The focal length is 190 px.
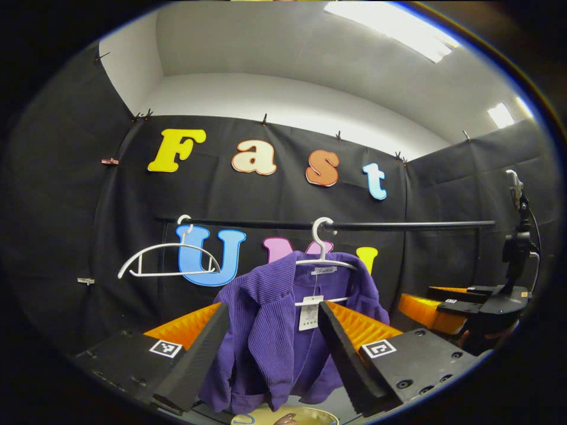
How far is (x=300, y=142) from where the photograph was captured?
1073 mm

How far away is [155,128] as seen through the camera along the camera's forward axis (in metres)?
0.89

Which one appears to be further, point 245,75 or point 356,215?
point 245,75

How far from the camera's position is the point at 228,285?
0.28 m

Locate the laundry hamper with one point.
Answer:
(286, 416)

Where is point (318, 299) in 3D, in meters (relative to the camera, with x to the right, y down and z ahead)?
(0.075, 0.203, 0.347)

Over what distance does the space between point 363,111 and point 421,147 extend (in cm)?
96.4

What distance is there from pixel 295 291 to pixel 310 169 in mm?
824

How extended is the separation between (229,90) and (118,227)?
194.3 centimetres

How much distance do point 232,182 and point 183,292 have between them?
0.65 meters

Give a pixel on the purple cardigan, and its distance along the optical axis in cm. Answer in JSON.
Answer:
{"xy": [274, 330], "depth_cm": 25.0}

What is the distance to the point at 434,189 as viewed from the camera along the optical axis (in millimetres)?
845

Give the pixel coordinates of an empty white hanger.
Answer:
(165, 260)

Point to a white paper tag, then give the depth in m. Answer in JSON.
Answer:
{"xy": [309, 316], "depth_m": 0.332}

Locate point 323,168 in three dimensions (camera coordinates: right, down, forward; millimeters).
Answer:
(231, -284, 1031)

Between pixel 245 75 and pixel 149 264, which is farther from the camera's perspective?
pixel 245 75

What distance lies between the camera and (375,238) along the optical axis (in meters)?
0.95

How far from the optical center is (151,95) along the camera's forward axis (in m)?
1.46

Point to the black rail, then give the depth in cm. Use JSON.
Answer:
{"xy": [404, 225], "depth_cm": 30.7}

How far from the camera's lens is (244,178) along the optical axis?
92.4cm

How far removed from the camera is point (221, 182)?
35.02 inches

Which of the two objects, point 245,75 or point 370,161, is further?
point 245,75
